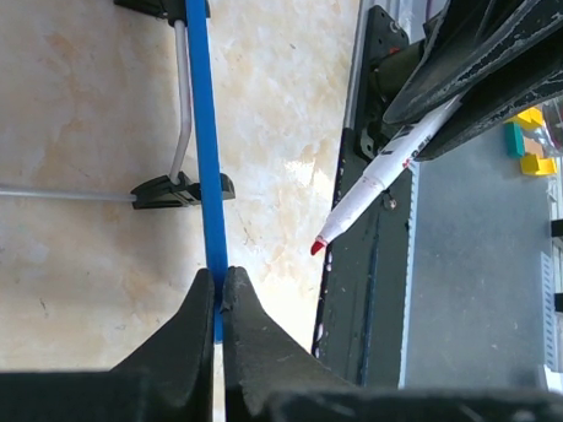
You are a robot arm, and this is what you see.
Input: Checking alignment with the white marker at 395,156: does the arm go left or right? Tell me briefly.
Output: I'd say right.
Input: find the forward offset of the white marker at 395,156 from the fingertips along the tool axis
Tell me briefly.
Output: Estimated 5.2cm.
